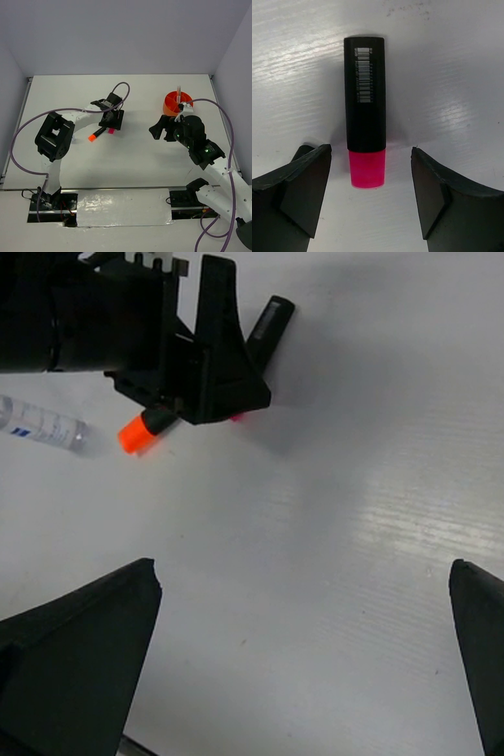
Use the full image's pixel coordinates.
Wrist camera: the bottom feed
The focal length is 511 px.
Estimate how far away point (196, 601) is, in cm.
40.5
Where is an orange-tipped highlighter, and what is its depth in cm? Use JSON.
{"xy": [141, 432], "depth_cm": 44.4}
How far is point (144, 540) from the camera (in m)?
0.442
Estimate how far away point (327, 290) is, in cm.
39.3
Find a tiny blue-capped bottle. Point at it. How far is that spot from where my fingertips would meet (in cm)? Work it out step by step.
Where the fingertips would meet: at (302, 571), depth ≈ 14.9 cm
Tiny blue-capped bottle: at (10, 414), depth ≈ 43.7 cm
Ahead = object depth - fingertip depth = 43.7 - 14.9 = 28.8 cm
Right of the fingertips ≈ -26.4 cm
Down from the fingertips ≈ -9.9 cm
Total distance = √(ahead² + right² + down²) = √(28.8² + (-26.4)² + (-9.9)²) = 40.3 cm
